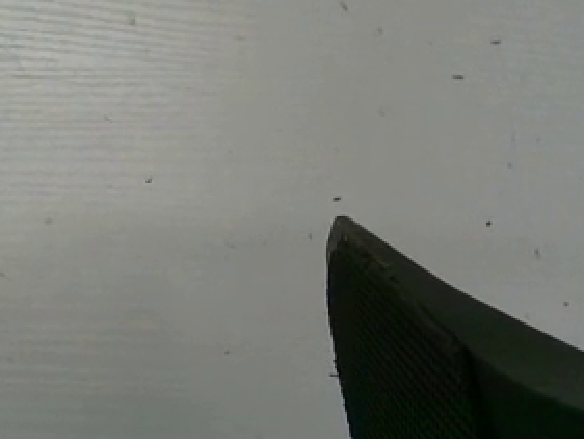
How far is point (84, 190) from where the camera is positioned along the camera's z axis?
286mm

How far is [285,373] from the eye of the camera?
0.991 ft

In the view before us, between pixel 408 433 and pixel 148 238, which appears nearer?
pixel 408 433

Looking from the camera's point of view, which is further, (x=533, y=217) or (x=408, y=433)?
(x=533, y=217)

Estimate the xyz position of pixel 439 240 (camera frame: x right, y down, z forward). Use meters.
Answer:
(0.054, 0.007, 0.320)

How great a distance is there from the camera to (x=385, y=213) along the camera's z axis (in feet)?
1.03

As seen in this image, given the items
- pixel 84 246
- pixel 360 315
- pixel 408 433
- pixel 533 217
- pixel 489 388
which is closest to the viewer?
pixel 489 388

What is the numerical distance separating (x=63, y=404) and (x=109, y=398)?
0.053 ft

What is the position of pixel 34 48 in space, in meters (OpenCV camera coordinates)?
(-0.094, -0.062, 0.284)

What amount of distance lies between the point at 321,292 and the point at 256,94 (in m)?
0.08

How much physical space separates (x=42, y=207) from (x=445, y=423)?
217 millimetres

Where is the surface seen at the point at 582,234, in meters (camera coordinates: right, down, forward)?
(0.110, 0.005, 0.336)

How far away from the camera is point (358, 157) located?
1.031 feet

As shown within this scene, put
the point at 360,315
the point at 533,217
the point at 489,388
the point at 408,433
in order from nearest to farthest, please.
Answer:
the point at 489,388 → the point at 408,433 → the point at 360,315 → the point at 533,217

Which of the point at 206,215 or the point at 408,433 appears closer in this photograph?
the point at 408,433

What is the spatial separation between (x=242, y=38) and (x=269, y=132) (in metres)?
0.04

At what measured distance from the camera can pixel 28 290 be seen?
27.9 centimetres

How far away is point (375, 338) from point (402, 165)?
0.666ft

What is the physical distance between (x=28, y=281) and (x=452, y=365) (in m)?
0.22

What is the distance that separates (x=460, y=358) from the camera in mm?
90

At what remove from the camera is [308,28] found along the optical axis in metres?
0.31

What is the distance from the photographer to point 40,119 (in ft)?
0.93

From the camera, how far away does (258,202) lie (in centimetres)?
30.3
